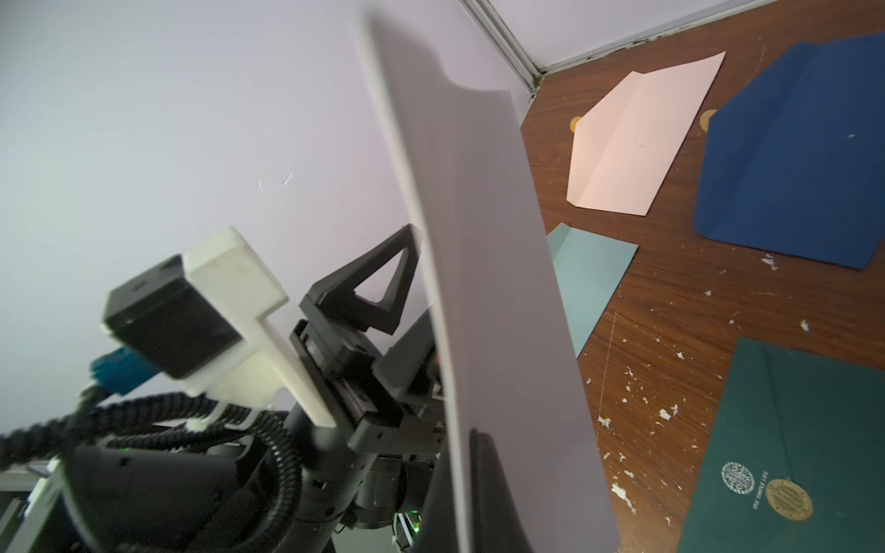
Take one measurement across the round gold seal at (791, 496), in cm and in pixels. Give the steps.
Physical size ~ 2.5 cm
Opposite edges: (778, 513), (800, 486)
Size in the image = sqrt((800 - 778)**2 + (513 - 486)**2) = 35 px
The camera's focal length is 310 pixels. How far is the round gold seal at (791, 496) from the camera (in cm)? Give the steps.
Distance = focal length * physical size / size in the image = 310 * 2.5 / 35 = 22.1 cm
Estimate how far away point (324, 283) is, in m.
0.200
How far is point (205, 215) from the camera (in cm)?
51.1
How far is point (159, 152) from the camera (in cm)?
46.5
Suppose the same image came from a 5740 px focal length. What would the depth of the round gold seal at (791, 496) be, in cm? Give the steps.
Distance = focal length * physical size / size in the image = 5740 * 2.5 / 35 = 410.0 cm
